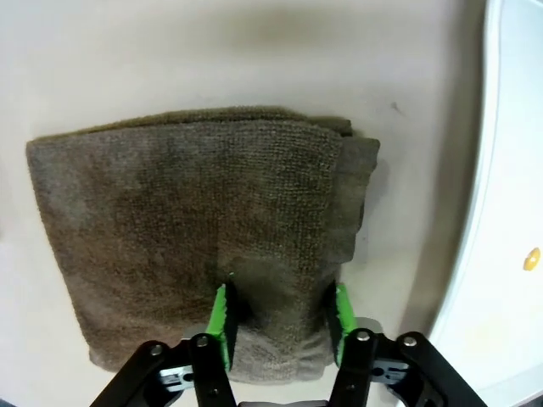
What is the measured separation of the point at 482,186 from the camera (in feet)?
0.34

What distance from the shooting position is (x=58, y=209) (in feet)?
0.44

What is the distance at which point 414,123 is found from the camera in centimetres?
12.1

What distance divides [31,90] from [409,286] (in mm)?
226

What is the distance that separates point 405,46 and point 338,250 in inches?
3.60

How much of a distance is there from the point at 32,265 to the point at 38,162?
8.1 cm

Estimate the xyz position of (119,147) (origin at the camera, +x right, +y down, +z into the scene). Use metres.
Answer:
(-0.065, -0.027, 0.120)

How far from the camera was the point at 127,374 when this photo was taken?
0.08 metres

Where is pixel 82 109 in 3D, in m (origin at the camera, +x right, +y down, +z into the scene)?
(-0.087, -0.046, 0.119)

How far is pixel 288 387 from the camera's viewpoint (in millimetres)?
199

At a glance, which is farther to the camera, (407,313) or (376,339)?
(407,313)

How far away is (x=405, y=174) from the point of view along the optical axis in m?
0.13

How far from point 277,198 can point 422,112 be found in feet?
0.24

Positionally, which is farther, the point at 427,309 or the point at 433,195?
the point at 427,309

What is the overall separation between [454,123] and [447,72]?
2.3 cm

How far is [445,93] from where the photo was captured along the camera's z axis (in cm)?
11.4

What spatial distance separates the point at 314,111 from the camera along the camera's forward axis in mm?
121

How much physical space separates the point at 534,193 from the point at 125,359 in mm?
260

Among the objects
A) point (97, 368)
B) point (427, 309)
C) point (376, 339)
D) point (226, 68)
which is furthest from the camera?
point (97, 368)

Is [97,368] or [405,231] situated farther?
[97,368]

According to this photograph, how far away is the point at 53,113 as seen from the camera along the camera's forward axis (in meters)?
0.12

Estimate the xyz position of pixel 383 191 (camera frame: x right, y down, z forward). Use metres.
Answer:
(0.051, -0.009, 0.135)

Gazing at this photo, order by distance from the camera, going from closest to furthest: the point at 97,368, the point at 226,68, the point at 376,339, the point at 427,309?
1. the point at 376,339
2. the point at 226,68
3. the point at 427,309
4. the point at 97,368
